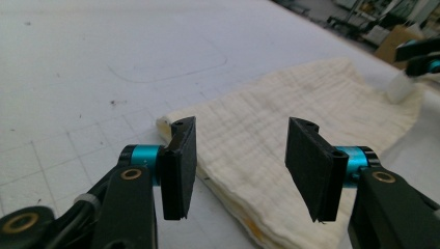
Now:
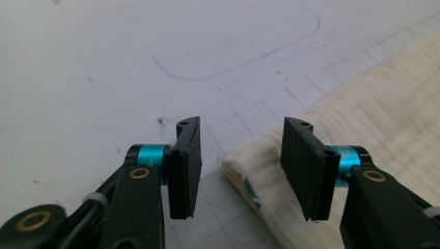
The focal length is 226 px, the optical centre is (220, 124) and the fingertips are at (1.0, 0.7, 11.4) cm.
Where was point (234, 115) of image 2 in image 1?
[165, 103]
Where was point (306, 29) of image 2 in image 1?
[217, 62]
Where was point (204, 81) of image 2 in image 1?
[146, 83]
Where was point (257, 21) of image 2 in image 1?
[185, 53]
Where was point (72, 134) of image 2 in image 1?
[42, 105]
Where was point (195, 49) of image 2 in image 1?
[140, 65]
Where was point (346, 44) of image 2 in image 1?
[242, 72]
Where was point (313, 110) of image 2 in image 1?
[216, 104]
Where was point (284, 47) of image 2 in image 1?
[202, 70]
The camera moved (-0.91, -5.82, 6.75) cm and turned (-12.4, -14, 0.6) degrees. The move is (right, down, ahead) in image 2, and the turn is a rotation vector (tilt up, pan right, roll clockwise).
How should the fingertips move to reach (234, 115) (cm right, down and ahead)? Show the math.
Same point in image 1: (165, 103)
Lens distortion: small
Without the rotation = (165, 103) rotated by (12.4, 14, -0.6) degrees = (220, 53)
Disparity in y = 53 - 115 = -62 px
Pixels from centre = 53 - 124 = -71 px
Depth = (focal length × move down - pixels from centre × move ahead) / disparity = (226 × (-5.82) - (-71) × 6.75) / (-62) = (-1315.32 - (-479.25)) / (-62) = -836.07 / (-62) = 13.5 cm
Right of the camera = (x - centre x) × depth / focal length = (234 - 220) × 13.5 / 226 = 0.8 cm
Down from the camera = (y - centre y) × depth / focal length = (115 - 124) × 13.5 / 226 = -0.5 cm
From the fingertips = (right, down, depth) - fingertips = (0.8, -0.5, 13.5) - (1.0, 0.7, 11.4) = (-0.2, -1.2, 2.1) cm
Is that point where the fingertips would close? no
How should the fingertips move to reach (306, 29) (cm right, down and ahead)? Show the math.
Same point in image 1: (217, 62)
Lens distortion: small
Without the rotation = (217, 62) rotated by (12.4, 14, -0.6) degrees = (275, 2)
Disparity in x = 275 - 306 = -31 px
Pixels from centre = 275 - 220 = 55 px
Depth = (focal length × move right - pixels from centre × move ahead) / disparity = (226 × (-0.91) - 55 × 6.75) / (-31) = (-205.66 - 371.25) / (-31) = -576.91 / (-31) = 18.6 cm
Right of the camera = (x - centre x) × depth / focal length = (306 - 220) × 18.6 / 226 = 7.1 cm
Down from the camera = (y - centre y) × depth / focal length = (29 - 124) × 18.6 / 226 = -7.8 cm
From the fingertips = (right, down, depth) - fingertips = (7.1, -7.8, 18.6) - (1.0, 0.7, 11.4) = (6.1, -8.5, 7.2) cm
Is that point where the fingertips would close? no
